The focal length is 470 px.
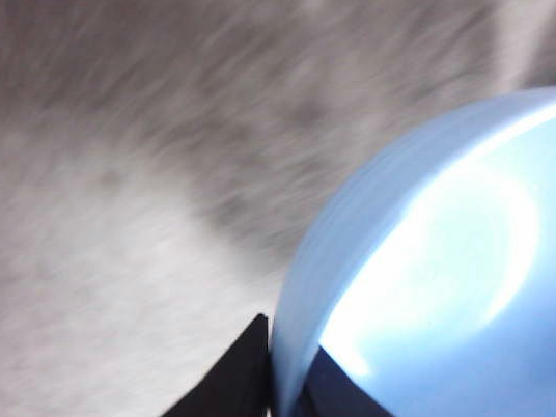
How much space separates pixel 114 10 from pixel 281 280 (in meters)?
0.11

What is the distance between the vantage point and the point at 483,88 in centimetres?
19.1

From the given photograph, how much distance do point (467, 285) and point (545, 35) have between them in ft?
0.36

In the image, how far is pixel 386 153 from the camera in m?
0.10

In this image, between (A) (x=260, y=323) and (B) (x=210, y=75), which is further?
(B) (x=210, y=75)

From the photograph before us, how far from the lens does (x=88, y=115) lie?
135 mm

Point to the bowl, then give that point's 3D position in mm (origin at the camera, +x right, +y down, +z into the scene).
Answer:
(455,287), at (63, 28, 166)

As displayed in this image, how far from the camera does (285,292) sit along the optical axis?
10.6cm

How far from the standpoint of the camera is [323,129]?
0.549 feet

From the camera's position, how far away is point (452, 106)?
0.19m

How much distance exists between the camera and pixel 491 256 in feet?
0.53

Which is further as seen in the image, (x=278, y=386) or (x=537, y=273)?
(x=537, y=273)

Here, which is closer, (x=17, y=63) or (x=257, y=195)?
(x=17, y=63)

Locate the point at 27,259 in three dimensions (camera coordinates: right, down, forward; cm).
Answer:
(-7.5, 1.5, 14.1)

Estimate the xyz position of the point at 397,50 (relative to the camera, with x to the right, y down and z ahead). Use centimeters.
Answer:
(4.3, -5.6, 16.9)

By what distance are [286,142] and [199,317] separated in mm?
71

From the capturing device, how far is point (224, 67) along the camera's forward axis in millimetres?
146

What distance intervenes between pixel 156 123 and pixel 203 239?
4.2 cm
